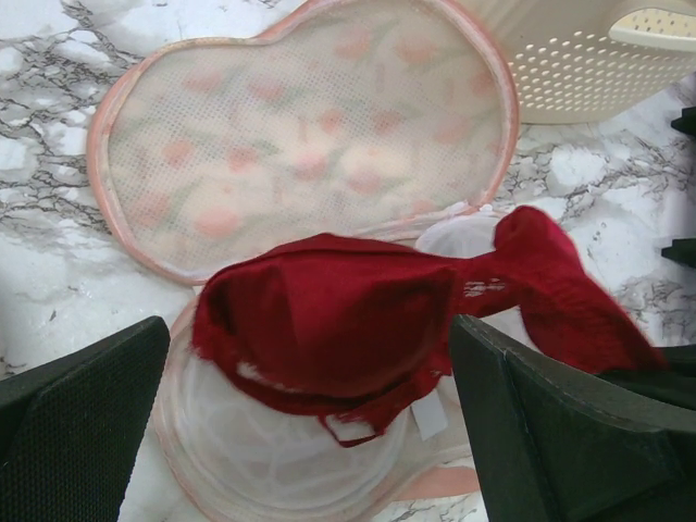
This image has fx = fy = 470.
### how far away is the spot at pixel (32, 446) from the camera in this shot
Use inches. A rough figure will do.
approximately 3 in

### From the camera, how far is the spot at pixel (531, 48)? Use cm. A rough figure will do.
approximately 32 cm

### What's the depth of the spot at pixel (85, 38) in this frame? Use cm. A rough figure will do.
approximately 33 cm

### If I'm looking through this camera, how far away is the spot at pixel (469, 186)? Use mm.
approximately 395 mm

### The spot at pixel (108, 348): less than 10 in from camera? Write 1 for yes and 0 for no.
1

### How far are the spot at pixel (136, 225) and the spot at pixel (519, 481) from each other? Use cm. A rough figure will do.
approximately 28 cm

